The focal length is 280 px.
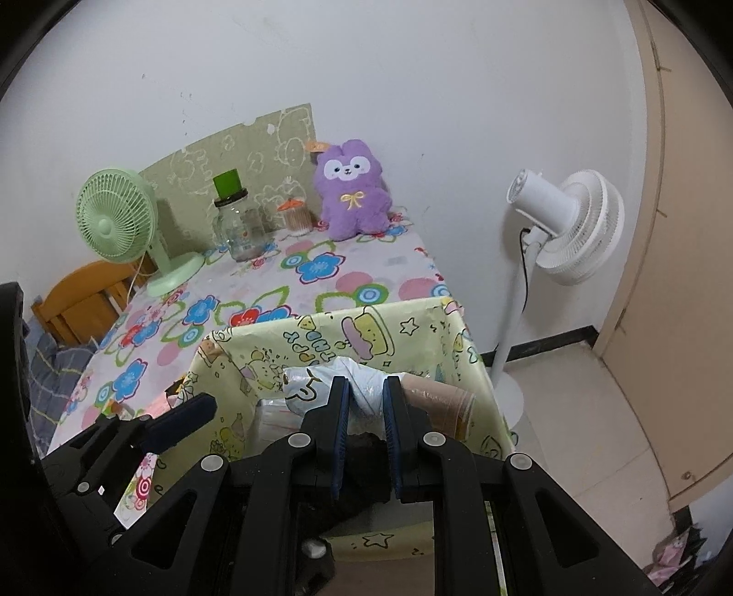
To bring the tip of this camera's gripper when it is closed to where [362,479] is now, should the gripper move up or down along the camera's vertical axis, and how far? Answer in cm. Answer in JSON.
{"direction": "down", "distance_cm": 6.6}

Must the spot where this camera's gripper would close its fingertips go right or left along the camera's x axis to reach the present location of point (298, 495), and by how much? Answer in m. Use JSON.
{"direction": "left", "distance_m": 0.019}

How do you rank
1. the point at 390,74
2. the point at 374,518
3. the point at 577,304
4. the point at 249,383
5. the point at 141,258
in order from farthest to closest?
the point at 577,304 > the point at 141,258 > the point at 390,74 > the point at 249,383 > the point at 374,518

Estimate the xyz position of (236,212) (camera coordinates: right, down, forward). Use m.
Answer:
(-0.246, -0.196, 0.479)

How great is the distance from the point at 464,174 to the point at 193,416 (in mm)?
693

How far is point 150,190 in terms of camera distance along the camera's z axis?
1.265ft

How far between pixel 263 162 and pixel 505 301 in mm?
816

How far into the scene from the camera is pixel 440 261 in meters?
0.741

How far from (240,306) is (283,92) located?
0.461 m

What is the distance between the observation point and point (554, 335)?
1025mm

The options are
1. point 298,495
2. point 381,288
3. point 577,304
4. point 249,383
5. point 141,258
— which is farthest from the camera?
point 577,304

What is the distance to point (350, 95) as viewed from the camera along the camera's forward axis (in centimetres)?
46.6

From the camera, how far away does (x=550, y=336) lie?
40.45 inches

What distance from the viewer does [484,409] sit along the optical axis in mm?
127

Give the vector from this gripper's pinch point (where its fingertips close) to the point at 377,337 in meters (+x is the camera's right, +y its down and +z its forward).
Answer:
(0.009, -0.020, 0.074)

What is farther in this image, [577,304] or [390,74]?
[577,304]

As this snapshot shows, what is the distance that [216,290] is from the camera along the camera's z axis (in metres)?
0.470

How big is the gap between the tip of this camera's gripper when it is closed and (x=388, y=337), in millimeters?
78

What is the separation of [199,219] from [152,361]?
1.377 ft

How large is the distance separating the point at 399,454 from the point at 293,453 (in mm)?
30

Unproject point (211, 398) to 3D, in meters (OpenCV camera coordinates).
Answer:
(-0.092, 0.051, 0.148)

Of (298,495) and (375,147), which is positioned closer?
(298,495)

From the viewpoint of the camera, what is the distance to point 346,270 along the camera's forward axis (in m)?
0.433

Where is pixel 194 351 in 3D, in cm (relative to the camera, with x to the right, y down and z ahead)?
(-23.9, 5.3, 34.3)

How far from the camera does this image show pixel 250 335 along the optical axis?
0.200 meters

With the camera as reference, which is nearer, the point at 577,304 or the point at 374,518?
the point at 374,518

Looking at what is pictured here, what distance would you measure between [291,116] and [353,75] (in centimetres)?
16.2
